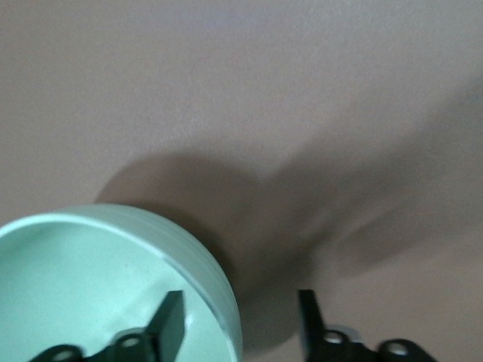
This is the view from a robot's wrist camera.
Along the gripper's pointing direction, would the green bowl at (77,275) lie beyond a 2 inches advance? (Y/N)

N

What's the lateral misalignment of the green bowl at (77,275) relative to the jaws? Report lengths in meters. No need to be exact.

Left: 0.09 meters

